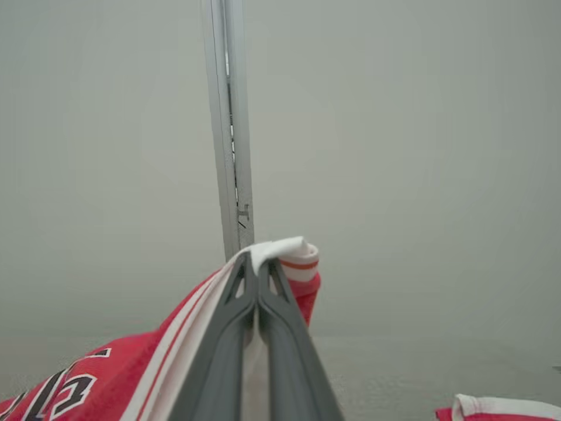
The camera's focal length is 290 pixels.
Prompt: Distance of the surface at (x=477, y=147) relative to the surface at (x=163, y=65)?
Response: 23.9 inches

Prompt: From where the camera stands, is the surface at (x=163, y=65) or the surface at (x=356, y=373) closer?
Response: the surface at (x=356, y=373)

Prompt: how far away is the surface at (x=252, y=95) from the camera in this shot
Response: 22.4 inches

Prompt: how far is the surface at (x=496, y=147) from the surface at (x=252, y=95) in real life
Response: 18.2 inches

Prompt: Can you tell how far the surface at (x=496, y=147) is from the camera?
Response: 22.3 inches

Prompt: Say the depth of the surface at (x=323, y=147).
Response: 23.1 inches

